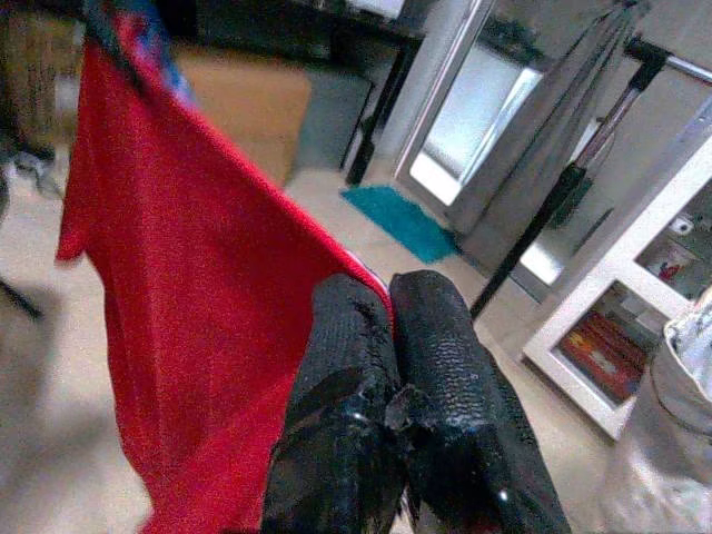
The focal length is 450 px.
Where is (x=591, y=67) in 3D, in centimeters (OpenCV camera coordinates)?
(77.0, -62.2, 144.1)

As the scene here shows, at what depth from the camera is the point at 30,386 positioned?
897mm

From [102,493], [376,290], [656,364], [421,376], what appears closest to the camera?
[421,376]

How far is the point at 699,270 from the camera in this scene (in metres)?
1.082

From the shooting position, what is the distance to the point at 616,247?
3.975 feet

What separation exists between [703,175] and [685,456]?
0.784 meters

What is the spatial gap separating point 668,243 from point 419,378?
4.363ft

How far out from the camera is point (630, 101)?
24.61 inches

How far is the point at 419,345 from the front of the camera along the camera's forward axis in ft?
0.225

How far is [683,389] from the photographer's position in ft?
1.788

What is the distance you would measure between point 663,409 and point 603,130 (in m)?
0.391

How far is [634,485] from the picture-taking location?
23.22 inches

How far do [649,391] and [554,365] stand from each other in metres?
0.810

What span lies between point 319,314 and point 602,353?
1.488 metres

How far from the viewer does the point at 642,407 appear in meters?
0.638

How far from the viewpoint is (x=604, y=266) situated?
124.0 cm

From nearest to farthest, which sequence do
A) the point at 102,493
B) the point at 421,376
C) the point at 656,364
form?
1. the point at 421,376
2. the point at 656,364
3. the point at 102,493

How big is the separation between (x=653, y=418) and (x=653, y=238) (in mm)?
695

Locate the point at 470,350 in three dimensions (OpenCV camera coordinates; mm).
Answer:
(17, 14, 67)

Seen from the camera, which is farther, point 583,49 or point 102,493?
point 583,49

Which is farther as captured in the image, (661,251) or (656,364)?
(661,251)

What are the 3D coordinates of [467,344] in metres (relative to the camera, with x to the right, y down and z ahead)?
(0.017, 0.013, 0.068)

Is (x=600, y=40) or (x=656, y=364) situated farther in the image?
(x=600, y=40)
